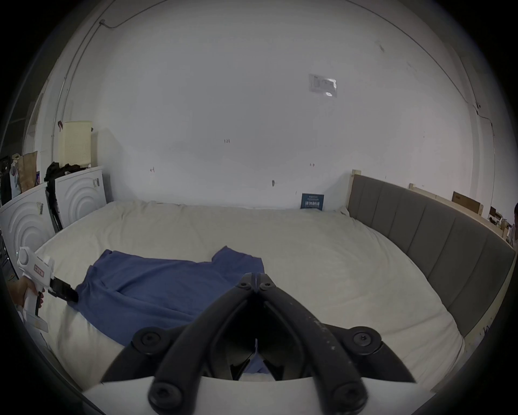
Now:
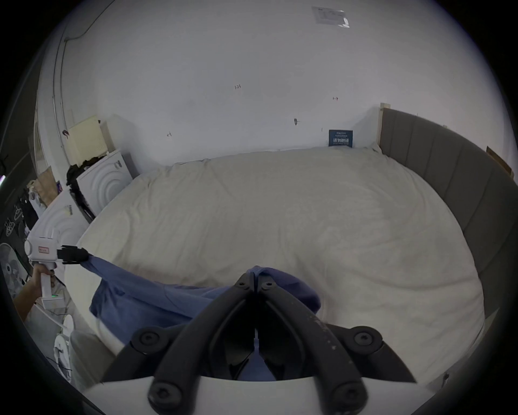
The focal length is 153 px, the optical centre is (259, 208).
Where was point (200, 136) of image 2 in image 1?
[181, 180]
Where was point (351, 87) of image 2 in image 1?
[327, 155]
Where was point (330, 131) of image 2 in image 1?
[303, 195]
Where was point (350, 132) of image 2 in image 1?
[322, 196]
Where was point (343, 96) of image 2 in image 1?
[319, 163]
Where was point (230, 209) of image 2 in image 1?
[205, 262]
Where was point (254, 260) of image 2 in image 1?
hidden
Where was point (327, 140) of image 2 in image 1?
[299, 203]
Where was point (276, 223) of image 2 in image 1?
hidden
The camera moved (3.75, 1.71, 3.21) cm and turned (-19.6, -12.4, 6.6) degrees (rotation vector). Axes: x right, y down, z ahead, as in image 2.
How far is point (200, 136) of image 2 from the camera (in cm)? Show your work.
In image 1: (181, 180)
Lens distortion: too large to triangulate
Depth by eye ~ 102.0 cm
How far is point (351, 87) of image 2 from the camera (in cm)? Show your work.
In image 1: (327, 155)
Lens distortion: too large to triangulate
Depth by eye ~ 65.9 cm
